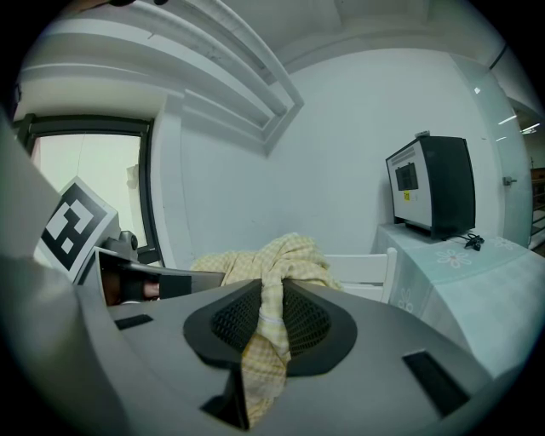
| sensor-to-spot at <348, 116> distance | 0.85 m |
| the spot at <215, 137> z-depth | 0.81 m |
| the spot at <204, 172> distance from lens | 0.73 m |
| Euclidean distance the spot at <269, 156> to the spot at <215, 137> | 0.63 m |
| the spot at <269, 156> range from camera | 1.31 m |
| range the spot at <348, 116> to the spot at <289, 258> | 1.33 m |
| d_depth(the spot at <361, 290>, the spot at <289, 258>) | 0.23 m |
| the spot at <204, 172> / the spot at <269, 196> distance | 0.67 m |
